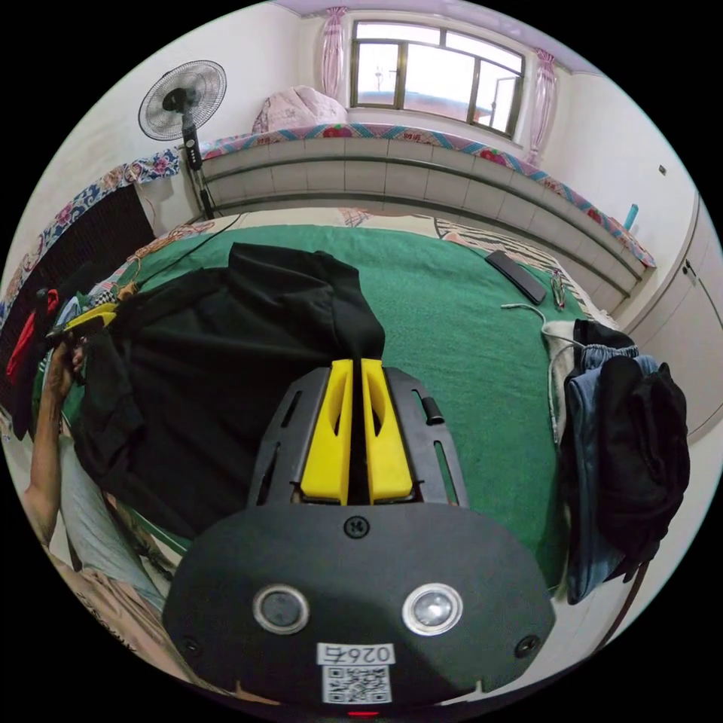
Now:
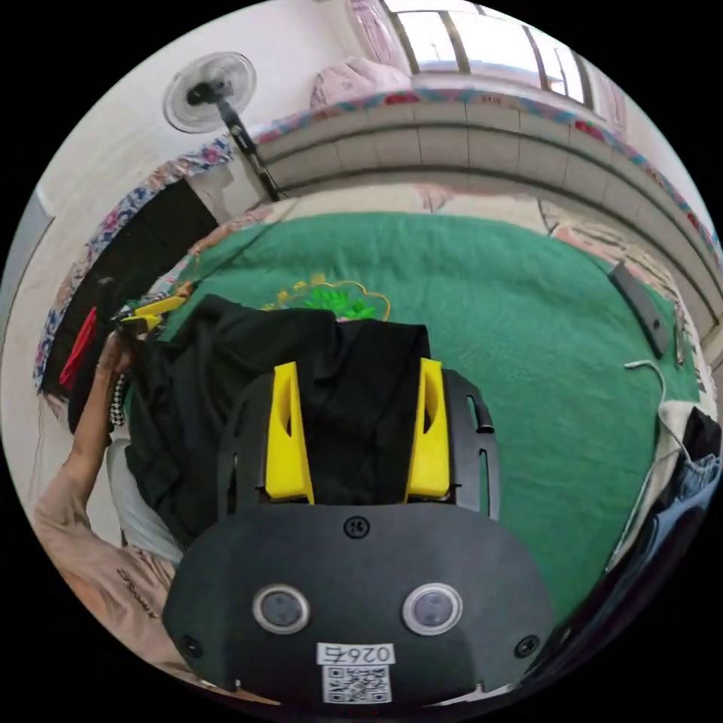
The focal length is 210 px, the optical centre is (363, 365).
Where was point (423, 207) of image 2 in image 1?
[345, 223]
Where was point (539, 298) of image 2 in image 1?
[429, 273]
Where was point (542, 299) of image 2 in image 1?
[431, 274]
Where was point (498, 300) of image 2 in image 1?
[399, 275]
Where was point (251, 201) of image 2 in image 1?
[186, 217]
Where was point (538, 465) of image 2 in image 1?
[447, 361]
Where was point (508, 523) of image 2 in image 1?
[440, 401]
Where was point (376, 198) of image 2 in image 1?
[308, 216]
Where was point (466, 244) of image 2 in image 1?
[377, 245]
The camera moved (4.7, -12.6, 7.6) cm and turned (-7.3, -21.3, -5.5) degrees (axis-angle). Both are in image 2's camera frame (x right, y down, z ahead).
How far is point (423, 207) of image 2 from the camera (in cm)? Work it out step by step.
In image 1: (345, 223)
Lens distortion: too large to triangulate
Depth by eye ≈ 40.4 cm
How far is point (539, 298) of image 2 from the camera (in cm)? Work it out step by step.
In image 1: (429, 273)
Lens distortion: too large to triangulate
Depth by eye ≈ 22.9 cm
